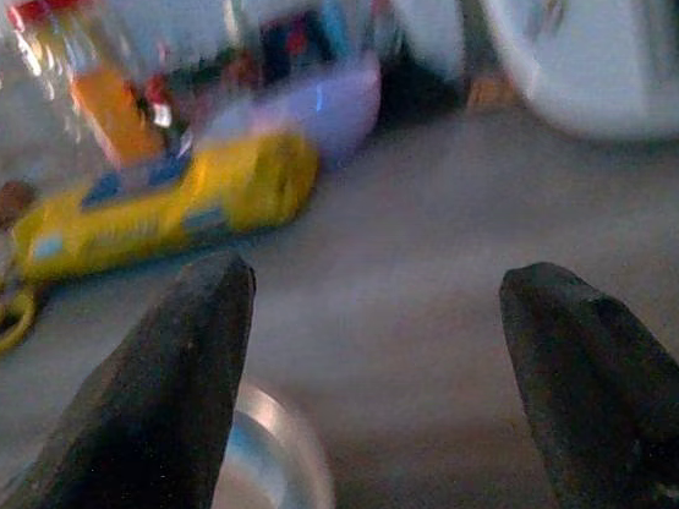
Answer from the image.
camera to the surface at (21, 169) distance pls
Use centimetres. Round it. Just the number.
69
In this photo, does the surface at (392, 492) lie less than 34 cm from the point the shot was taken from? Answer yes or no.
yes
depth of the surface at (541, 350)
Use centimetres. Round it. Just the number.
8
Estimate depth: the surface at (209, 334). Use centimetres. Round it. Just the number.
7
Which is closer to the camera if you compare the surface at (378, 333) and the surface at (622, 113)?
surface at (378, 333)
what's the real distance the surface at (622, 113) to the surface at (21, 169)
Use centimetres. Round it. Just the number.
74
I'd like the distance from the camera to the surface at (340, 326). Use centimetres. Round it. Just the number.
23
